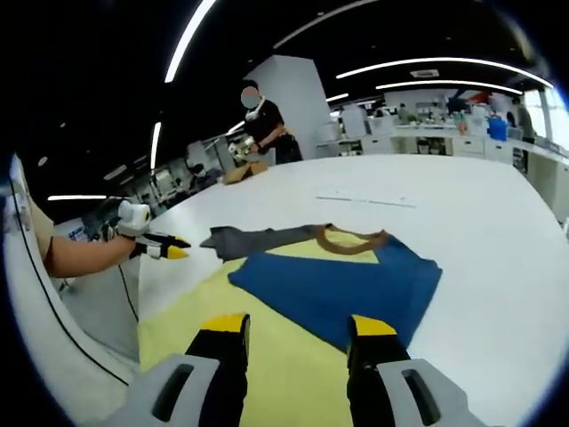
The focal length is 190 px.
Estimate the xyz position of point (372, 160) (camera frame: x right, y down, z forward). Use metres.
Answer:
(0.371, -0.310, 0.789)

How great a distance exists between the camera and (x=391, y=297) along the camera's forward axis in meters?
0.185

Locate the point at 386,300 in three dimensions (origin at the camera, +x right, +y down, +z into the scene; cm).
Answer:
(10.5, 8.3, 18.4)

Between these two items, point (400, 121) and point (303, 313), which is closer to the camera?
point (303, 313)

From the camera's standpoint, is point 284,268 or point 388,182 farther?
point 388,182

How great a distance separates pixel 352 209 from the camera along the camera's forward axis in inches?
16.58

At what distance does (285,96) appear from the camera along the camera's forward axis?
245.8cm

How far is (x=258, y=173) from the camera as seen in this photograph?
133.8cm

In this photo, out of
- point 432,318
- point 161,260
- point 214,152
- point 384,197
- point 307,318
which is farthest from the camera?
point 214,152

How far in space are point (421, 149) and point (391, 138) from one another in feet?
7.623

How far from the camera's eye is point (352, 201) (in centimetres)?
45.8

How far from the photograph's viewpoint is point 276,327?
0.663ft

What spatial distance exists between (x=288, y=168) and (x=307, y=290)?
3.366 feet

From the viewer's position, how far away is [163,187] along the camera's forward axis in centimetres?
436.3

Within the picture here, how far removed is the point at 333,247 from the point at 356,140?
7.407ft

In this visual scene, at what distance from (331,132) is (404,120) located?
9.349 ft

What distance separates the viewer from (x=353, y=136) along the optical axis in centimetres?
218.6

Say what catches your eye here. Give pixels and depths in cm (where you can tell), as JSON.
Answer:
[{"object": "person", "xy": [262, 124]}, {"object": "blue sleeve", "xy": [343, 285], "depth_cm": 22.8}]
